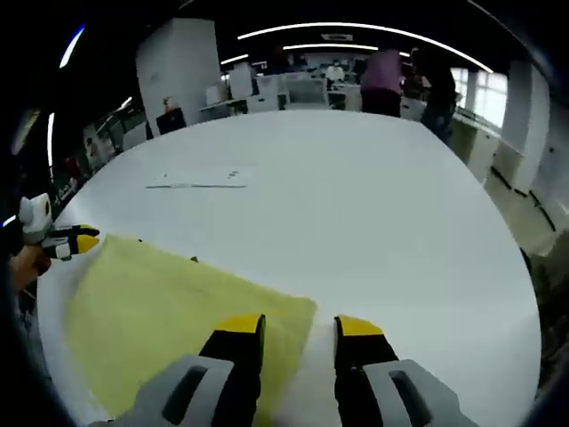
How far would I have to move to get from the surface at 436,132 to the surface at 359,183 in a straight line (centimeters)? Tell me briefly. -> Around 189 centimeters.
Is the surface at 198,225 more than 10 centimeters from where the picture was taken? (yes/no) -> yes
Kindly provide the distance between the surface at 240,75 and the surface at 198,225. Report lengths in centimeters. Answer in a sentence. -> I get 235 centimeters.
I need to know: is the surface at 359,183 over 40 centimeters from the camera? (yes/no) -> no
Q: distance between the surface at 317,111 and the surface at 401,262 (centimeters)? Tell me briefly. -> Somewhere around 69 centimeters.
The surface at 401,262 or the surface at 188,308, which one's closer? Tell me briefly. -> the surface at 188,308
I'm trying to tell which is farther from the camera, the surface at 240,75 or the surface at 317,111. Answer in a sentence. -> The surface at 240,75 is farther.
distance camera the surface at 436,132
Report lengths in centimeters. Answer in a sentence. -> It's 130 centimeters away.
